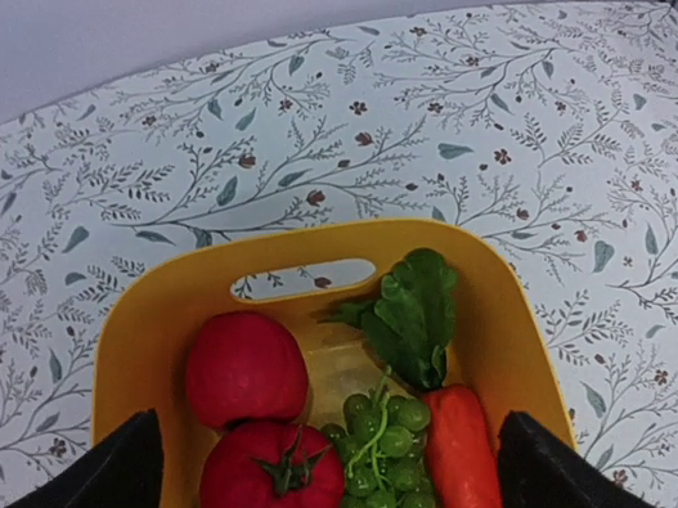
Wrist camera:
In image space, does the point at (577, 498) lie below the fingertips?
yep
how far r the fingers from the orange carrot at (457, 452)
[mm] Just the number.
165
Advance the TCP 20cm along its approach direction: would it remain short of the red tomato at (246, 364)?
nope
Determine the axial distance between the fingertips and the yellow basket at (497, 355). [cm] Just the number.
10
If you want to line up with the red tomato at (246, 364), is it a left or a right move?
left
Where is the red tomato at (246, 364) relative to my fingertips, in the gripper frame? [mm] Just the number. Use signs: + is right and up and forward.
-45, -80, 106
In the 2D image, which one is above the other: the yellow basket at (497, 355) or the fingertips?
the yellow basket at (497, 355)
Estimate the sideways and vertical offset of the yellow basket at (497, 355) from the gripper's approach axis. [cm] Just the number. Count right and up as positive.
9, -7
